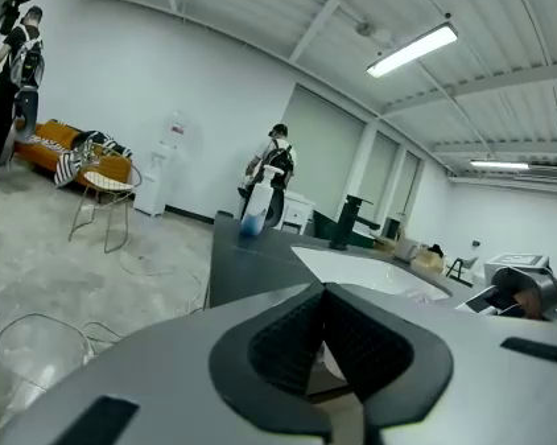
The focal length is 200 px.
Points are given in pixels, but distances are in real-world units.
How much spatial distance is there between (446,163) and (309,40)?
4.185m

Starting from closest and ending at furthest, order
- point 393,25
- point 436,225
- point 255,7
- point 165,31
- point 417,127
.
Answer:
point 393,25
point 255,7
point 165,31
point 417,127
point 436,225

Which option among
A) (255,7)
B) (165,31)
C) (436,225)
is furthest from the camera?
(436,225)

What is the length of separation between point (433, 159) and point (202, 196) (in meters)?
4.898

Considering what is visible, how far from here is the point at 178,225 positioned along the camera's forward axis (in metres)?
2.514

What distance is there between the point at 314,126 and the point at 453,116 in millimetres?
2377

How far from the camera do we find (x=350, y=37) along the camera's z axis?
65.22 inches

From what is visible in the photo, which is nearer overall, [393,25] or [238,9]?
[393,25]

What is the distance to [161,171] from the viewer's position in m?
2.272

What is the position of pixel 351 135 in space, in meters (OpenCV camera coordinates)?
(1.302, -1.571, 3.196)

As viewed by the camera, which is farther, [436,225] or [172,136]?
[436,225]

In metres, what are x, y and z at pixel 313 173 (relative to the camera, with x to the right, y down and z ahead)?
(0.576, -0.817, 3.238)

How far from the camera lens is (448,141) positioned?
9.576 feet

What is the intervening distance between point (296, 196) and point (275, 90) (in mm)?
1674

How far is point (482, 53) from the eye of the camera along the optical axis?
884 mm

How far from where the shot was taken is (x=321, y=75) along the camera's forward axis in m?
2.512

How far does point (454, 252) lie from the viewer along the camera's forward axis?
373.4cm

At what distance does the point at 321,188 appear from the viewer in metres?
3.351

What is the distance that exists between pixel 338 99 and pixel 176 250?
3240 mm

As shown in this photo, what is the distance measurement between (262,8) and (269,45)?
60.2 cm

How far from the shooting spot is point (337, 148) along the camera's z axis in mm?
3204

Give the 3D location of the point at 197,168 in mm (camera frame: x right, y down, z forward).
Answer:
(-1165, -727, 2728)
